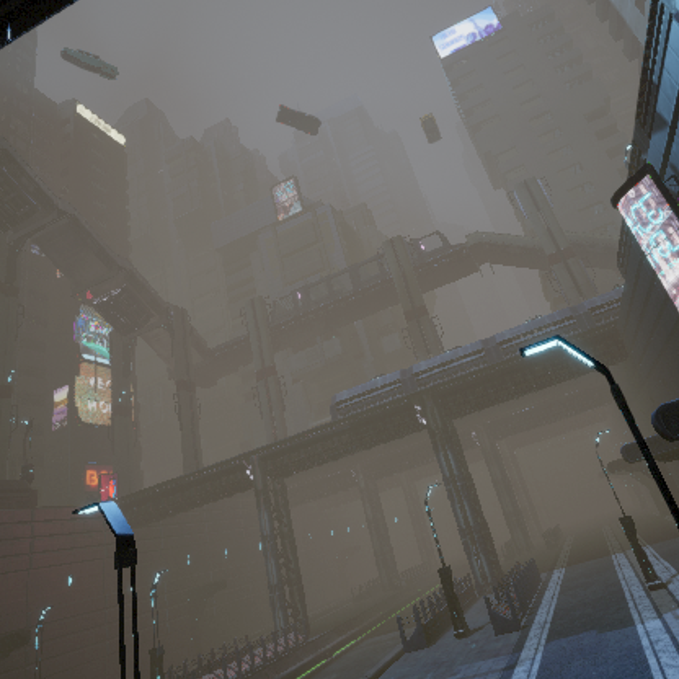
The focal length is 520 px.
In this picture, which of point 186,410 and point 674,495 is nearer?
point 674,495

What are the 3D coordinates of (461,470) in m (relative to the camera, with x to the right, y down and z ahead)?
(7.86, 8.00, 34.23)

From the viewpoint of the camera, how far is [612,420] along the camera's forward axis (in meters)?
58.7

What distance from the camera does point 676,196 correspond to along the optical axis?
45.3 ft

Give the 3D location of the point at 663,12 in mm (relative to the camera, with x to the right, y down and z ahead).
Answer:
(7610, -7674, 10839)

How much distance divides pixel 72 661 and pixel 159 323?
28.0 meters

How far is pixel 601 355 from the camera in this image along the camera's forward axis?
3187 cm

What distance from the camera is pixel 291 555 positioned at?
132 ft

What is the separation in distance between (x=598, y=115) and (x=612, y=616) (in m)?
61.6

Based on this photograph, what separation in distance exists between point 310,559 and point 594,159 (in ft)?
197

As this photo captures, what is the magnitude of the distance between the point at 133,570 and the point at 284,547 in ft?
111

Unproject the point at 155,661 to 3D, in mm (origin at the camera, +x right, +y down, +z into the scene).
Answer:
(-8517, 14863, 27722)

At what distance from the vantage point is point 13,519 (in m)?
36.7

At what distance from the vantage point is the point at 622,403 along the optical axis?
618cm

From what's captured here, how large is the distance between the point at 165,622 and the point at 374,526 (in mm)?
20361

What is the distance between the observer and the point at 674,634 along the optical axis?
14378 millimetres

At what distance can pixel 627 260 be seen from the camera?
77.6 ft

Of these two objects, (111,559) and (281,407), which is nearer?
(111,559)

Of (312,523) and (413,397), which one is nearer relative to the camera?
(413,397)

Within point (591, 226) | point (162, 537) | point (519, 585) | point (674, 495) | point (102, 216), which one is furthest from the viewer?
point (102, 216)

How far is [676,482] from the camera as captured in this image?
34976 mm

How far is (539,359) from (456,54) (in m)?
58.1

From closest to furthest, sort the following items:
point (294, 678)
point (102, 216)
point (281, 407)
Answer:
point (294, 678) < point (281, 407) < point (102, 216)
